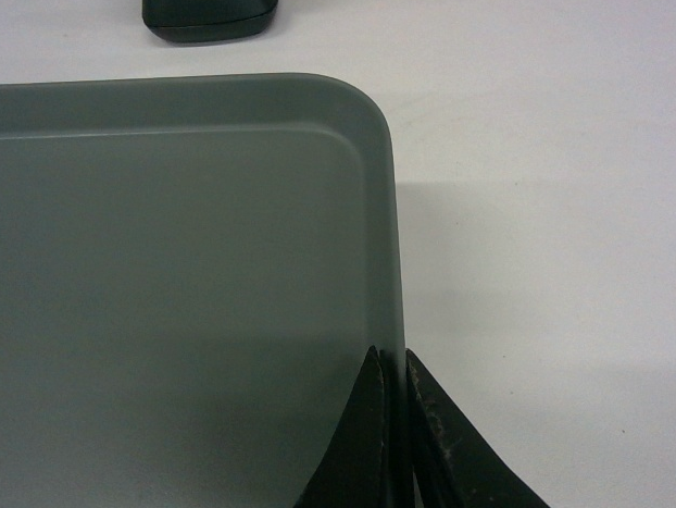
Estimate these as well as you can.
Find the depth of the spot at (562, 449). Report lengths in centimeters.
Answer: approximately 14.0 centimeters
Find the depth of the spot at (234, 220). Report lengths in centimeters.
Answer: approximately 13.4 centimeters
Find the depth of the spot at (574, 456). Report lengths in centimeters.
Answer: approximately 13.8 centimeters
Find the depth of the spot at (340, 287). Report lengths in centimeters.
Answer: approximately 12.0 centimeters
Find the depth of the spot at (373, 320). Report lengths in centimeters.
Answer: approximately 11.1 centimeters
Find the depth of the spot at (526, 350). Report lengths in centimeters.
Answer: approximately 16.0 centimeters
